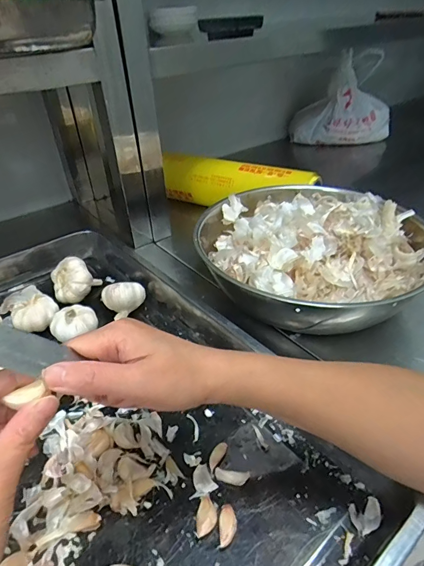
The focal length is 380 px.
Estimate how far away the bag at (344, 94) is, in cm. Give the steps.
Edge pixels: (289, 124), (389, 124)
Physical size ≈ 30.3 cm
Size in the image = 389 − 289 = 100 px
Depth = focal length × physical size / size in the image = 380 × 30.3 / 100 = 115.1 cm
